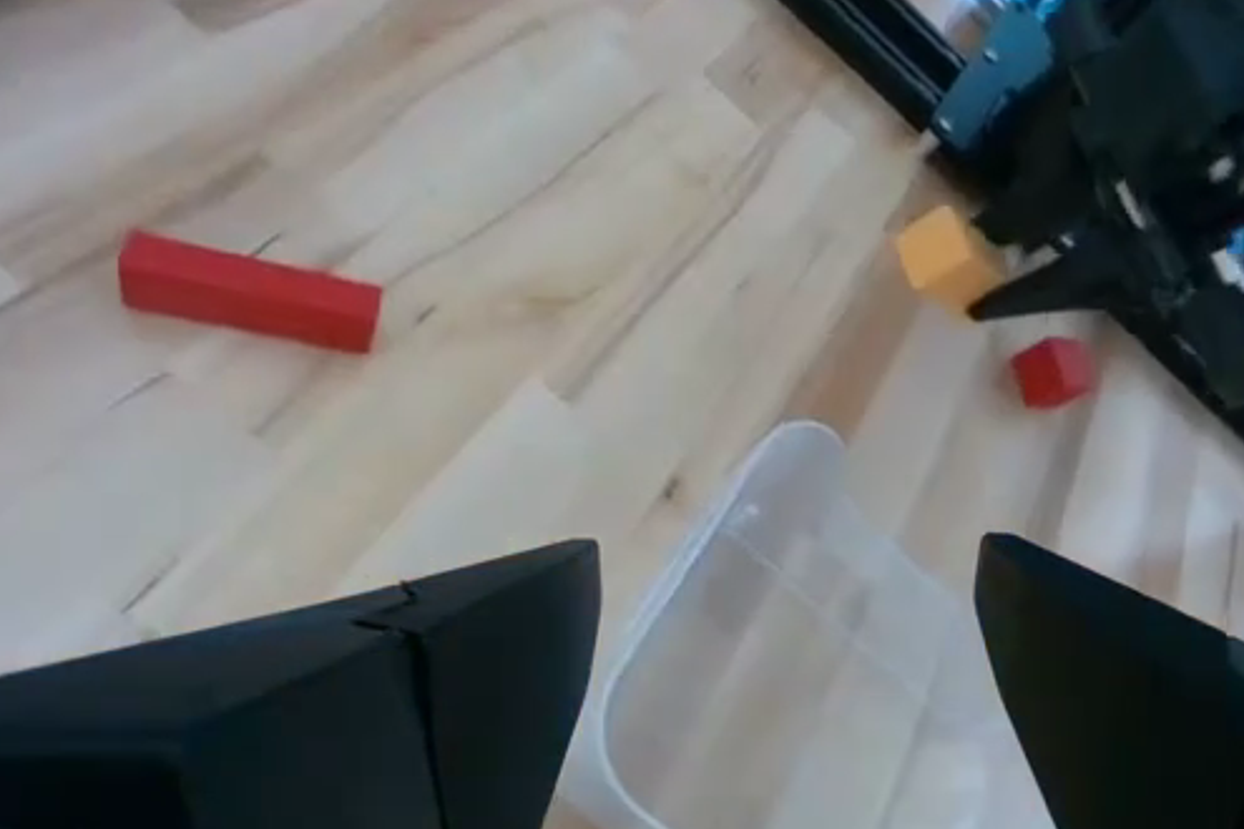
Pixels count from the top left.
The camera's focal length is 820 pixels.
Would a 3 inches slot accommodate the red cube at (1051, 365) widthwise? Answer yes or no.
Yes
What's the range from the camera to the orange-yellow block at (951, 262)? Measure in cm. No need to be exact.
~37 centimeters
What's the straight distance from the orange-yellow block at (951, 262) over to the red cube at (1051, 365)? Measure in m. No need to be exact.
~0.12 meters
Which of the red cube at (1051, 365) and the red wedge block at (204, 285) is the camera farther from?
The red cube
